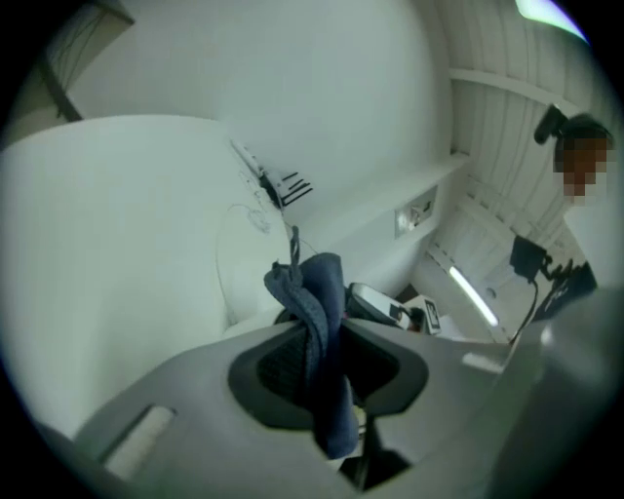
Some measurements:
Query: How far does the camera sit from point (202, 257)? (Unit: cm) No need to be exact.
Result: About 17 centimeters
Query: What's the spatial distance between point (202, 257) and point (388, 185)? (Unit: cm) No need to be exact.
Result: About 140 centimeters
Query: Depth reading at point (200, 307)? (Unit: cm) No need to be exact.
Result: About 13 centimeters
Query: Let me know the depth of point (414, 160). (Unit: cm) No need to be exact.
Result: About 105 centimeters
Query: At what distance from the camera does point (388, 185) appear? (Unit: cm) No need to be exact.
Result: About 117 centimeters
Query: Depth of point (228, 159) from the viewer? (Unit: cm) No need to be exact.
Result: About 44 centimeters
